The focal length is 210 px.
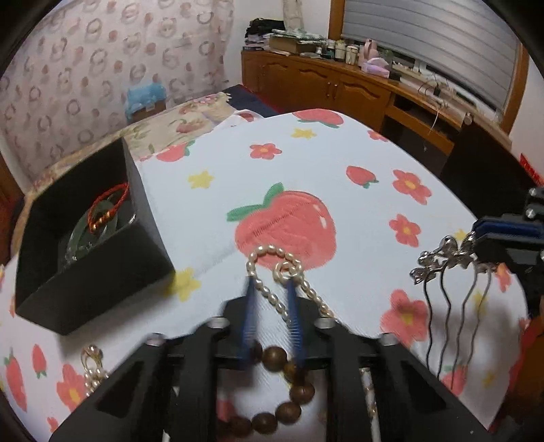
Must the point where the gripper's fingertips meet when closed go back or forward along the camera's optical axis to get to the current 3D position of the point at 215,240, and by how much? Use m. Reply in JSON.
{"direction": "forward", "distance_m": 0.020}

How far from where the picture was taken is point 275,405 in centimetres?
8.8

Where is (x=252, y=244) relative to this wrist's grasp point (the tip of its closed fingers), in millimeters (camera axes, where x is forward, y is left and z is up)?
(18, 14, 25)

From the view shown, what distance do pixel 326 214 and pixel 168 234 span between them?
0.129m

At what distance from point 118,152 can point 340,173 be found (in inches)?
8.69

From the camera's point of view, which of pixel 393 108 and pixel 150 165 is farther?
pixel 393 108

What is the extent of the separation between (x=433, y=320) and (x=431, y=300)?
1.7cm

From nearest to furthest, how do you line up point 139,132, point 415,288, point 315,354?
point 315,354 < point 415,288 < point 139,132

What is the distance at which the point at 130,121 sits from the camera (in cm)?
135.9

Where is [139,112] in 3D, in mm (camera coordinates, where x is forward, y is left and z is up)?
(1217, 1055, 951)

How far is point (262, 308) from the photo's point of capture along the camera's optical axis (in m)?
0.123

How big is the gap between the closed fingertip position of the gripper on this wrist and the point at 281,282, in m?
0.007

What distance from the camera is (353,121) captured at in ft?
0.928

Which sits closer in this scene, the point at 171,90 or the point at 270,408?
the point at 270,408

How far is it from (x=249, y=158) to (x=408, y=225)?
6.77 inches

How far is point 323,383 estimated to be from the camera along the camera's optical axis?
0.314 ft

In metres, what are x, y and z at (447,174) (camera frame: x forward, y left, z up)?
(0.525, -0.624, 0.203)

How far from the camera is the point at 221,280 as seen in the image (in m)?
0.132

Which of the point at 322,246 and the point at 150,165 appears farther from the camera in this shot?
the point at 150,165

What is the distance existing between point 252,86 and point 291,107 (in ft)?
2.053

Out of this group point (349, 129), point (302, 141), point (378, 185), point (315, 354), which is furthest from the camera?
point (349, 129)

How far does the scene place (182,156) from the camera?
21.1 cm

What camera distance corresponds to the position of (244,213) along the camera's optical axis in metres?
0.165

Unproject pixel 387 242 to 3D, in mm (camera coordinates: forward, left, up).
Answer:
(154, -95, -9)

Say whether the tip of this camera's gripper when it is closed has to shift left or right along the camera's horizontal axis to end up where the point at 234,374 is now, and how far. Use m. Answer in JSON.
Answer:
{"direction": "left", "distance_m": 0.021}

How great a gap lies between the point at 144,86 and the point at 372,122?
180.7 centimetres

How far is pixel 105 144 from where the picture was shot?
785mm
